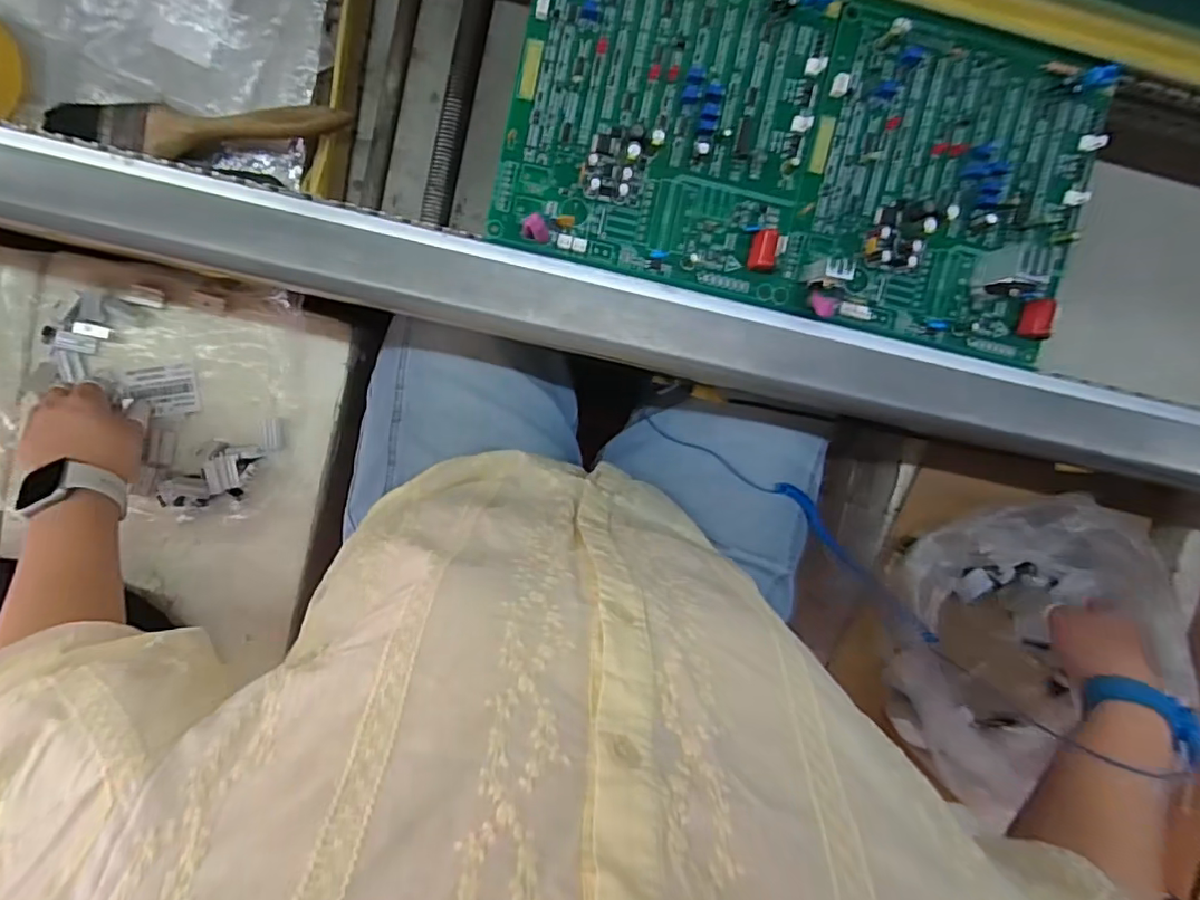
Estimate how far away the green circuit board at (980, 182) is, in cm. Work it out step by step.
Edge pixels: (987, 31), (909, 340)
Actual span: about 19.1 cm
Span in the image = sqrt((987 - 909)^2 + (340 - 31)^2) = 319 px
Focal length: about 620 px
Depth = focal length * actual span / span in the image = 620 * 19.1 / 319 = 37.1 cm
